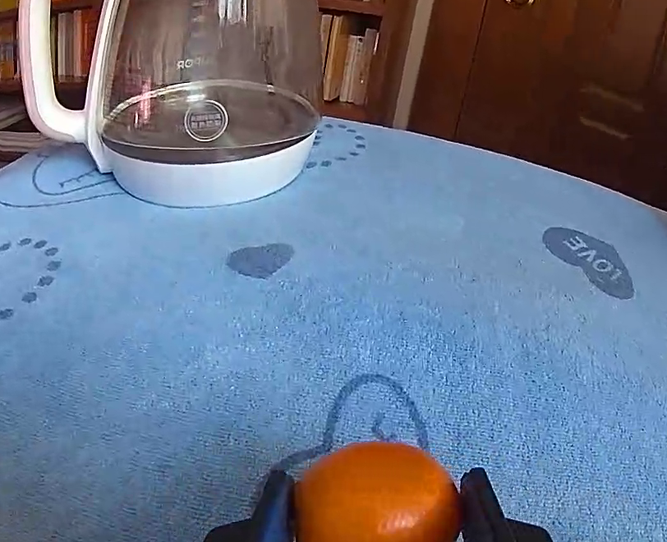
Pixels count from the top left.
Out of point (527, 224) and point (338, 112), which one is the farther away?
Point (338, 112).

please estimate depth for point (626, 109)
Approx. 1.124 m.

Where along the depth axis is point (64, 145), counting from the camera?
Approx. 0.348 m.

depth of point (226, 271)
Approx. 0.242 m.

